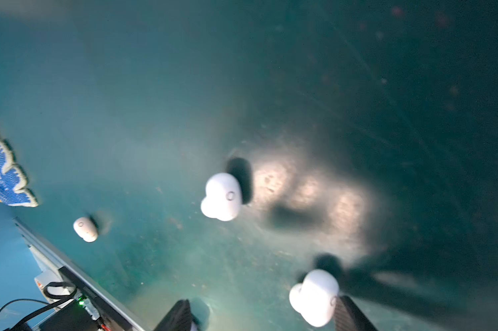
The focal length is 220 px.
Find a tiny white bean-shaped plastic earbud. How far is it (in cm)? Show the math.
Location: (84, 226)
Edge pixels: (78, 219), (94, 240)
Apparent size = √((94 - 78)² + (240 - 219)²) = 26 px
Actual size ≈ 2.6 cm
Depth = focal length · actual size / apparent size = 220 · 2.6 / 26 = 22.0 cm
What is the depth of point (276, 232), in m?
0.109
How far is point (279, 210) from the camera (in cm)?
10.3
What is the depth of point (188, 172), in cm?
12.6
